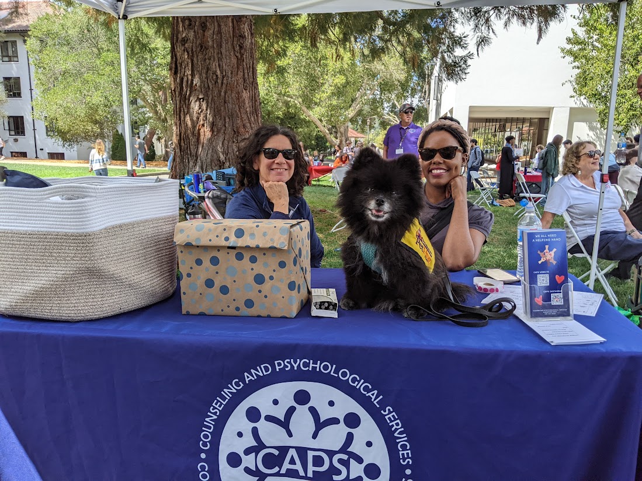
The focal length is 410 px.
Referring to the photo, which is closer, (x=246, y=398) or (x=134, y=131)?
(x=246, y=398)

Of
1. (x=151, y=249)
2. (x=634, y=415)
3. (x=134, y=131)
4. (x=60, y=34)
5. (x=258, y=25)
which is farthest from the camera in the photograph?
(x=134, y=131)

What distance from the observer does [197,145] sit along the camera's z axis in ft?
18.2

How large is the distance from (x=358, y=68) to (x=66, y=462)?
2885 centimetres

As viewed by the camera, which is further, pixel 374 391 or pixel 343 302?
pixel 343 302

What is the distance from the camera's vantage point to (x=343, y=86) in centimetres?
2795

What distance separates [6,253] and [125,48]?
2.75 meters

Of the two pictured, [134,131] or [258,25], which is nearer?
[258,25]

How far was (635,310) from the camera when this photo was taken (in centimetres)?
222

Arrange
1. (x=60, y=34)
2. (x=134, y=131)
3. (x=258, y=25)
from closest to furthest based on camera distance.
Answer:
(x=258, y=25) < (x=60, y=34) < (x=134, y=131)

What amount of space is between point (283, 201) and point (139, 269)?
852 mm

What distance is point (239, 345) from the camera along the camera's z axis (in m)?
1.37

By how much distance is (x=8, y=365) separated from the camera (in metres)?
1.46

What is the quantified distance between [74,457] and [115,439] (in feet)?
0.60

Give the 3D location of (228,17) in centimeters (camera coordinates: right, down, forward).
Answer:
(-114, -275, 506)

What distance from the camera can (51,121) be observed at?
31.4m

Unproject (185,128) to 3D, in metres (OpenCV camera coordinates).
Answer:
(-1.82, -1.51, 5.53)

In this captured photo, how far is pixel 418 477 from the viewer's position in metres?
1.36

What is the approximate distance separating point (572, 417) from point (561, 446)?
0.10 m

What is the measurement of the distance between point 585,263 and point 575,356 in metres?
5.00

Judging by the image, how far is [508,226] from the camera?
7.98 metres

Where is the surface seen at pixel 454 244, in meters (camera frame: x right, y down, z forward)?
(0.65, 0.02, 2.00)

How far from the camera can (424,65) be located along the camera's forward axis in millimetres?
7199
